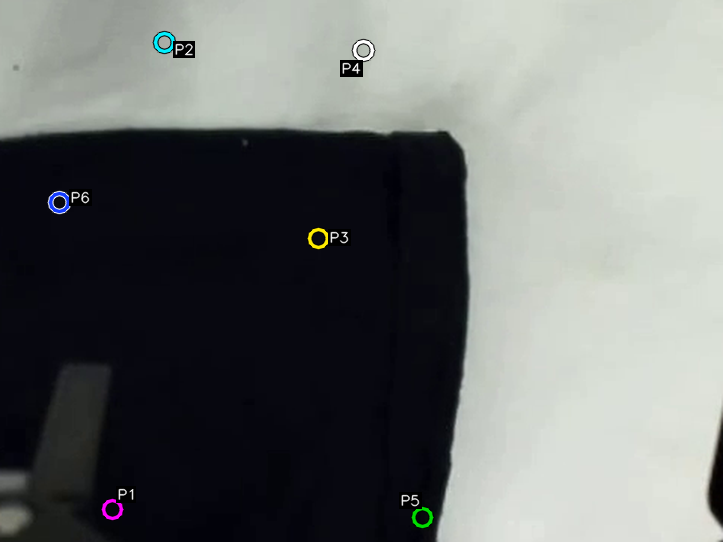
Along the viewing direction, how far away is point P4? 28.7 cm
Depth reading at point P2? 26.5 cm
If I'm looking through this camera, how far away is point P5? 30.6 cm
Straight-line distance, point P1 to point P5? 8.6 cm
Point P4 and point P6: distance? 8.8 cm
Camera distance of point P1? 27.5 cm
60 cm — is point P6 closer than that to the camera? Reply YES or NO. YES
